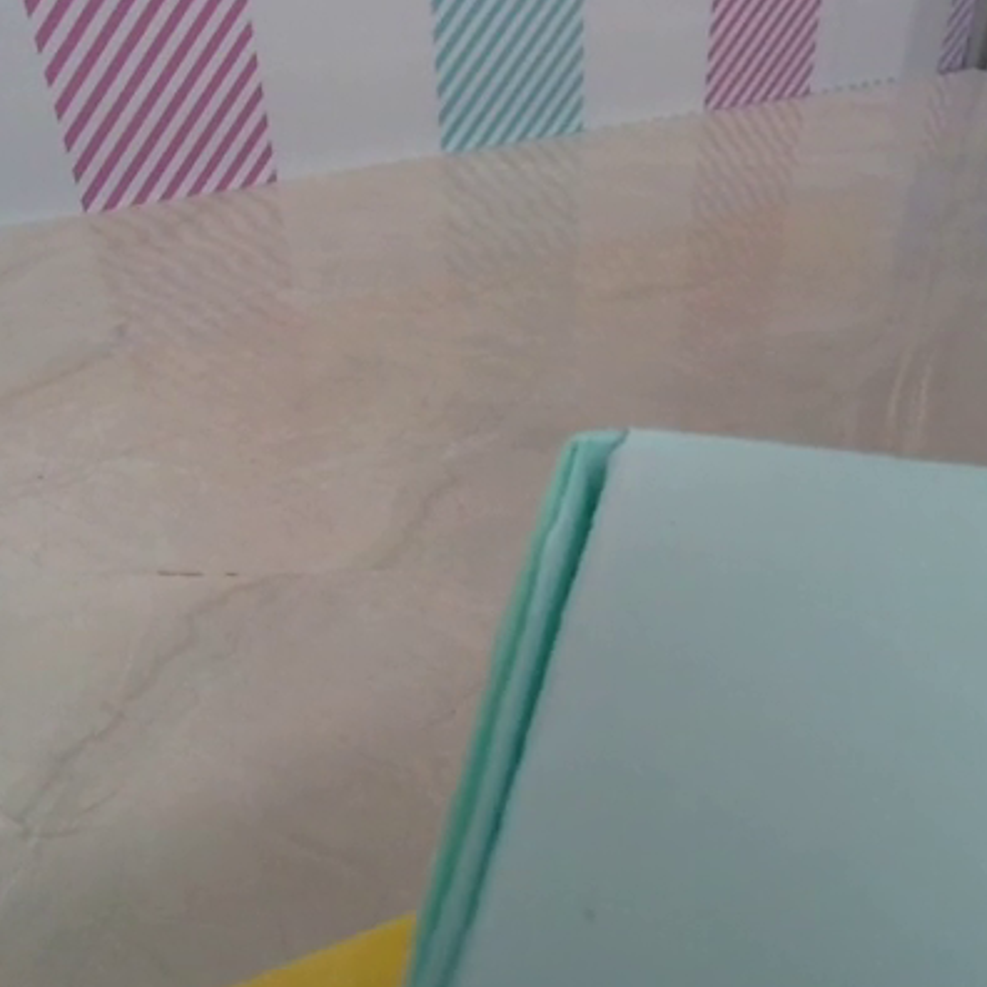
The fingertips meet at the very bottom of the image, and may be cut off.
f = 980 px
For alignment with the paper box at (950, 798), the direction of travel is right.
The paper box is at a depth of 42 mm.
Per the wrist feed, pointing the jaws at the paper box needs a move up.
